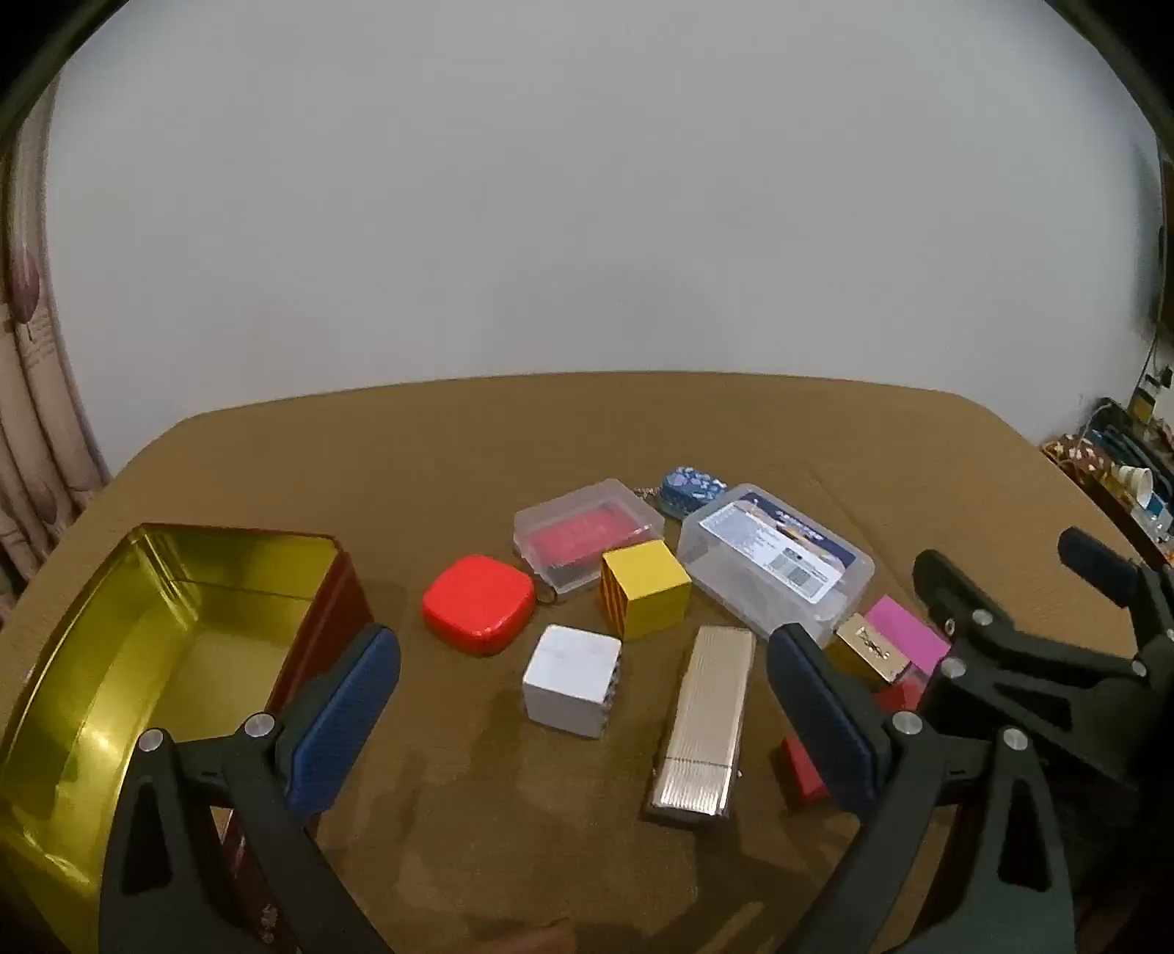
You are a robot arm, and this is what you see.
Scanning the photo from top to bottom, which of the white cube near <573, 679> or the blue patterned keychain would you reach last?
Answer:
the white cube
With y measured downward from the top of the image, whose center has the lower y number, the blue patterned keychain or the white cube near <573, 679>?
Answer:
the blue patterned keychain
